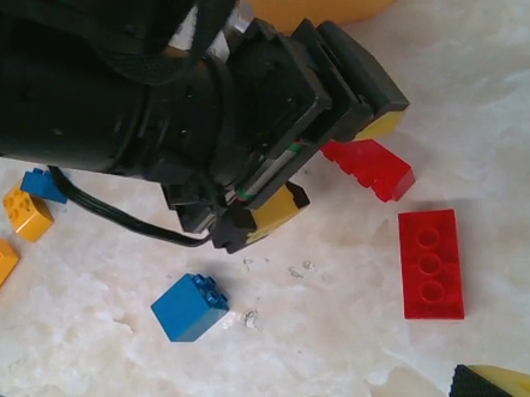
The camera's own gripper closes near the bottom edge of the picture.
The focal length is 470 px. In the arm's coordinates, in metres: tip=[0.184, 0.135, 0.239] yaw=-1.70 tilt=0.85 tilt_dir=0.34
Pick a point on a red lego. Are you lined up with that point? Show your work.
Red lego: pixel (431, 266)
Going straight down, the gripper lands at: (394, 361)
Error right in the picture ≈ 0.028 m
Error up in the picture ≈ 0.053 m
Picture right, in the arm's axes = (cos(yaw), sin(yaw)) = (cos(-1.70), sin(-1.70)) = (-0.129, -0.992)
Picture up, in the arm's axes = (-sin(yaw), cos(yaw)) = (0.992, -0.129)
Move = error right × picture right + error up × picture up = 0.028 × (-0.129, -0.992) + 0.053 × (0.992, -0.129) = (0.049, -0.035) m
Target = tip + move = (0.184, 0.135) + (0.049, -0.035) = (0.233, 0.100) m
Distance to move = √(0.049² + (-0.035)²) = 0.060 m
Lined up (within 0.02 m)? 0.060 ≥ 0.02, so no
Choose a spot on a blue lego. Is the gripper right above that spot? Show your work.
Blue lego: pixel (191, 307)
Going straight down, the gripper lands at: (394, 361)
Error right in the picture ≈ -0.127 m
Error up in the picture ≈ 0.036 m
Picture right, in the arm's axes = (cos(yaw), sin(yaw)) = (cos(-1.70), sin(-1.70)) = (-0.129, -0.992)
Picture up, in the arm's axes = (-sin(yaw), cos(yaw)) = (0.992, -0.129)
Move = error right × picture right + error up × picture up = -0.127 × (-0.129, -0.992) + 0.036 × (0.992, -0.129) = (0.052, 0.121) m
Target = tip + move = (0.184, 0.135) + (0.052, 0.121) = (0.236, 0.256) m
Distance to move = √(0.052² + 0.121²) = 0.132 m
Lined up (within 0.02 m)? 0.132 ≥ 0.02, so no
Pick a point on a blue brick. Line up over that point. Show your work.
Blue brick: pixel (38, 181)
Going straight down, the gripper lands at: (394, 361)
Error right in the picture ≈ -0.288 m
Error up in the picture ≈ 0.154 m
Picture right, in the arm's axes = (cos(yaw), sin(yaw)) = (cos(-1.70), sin(-1.70)) = (-0.129, -0.992)
Picture up, in the arm's axes = (-sin(yaw), cos(yaw)) = (0.992, -0.129)
Move = error right × picture right + error up × picture up = -0.288 × (-0.129, -0.992) + 0.154 × (0.992, -0.129) = (0.190, 0.266) m
Target = tip + move = (0.184, 0.135) + (0.190, 0.266) = (0.374, 0.401) m
Distance to move = √(0.190² + 0.266²) = 0.327 m
Lined up to begin with (within 0.02 m)? 0.327 ≥ 0.02, so no
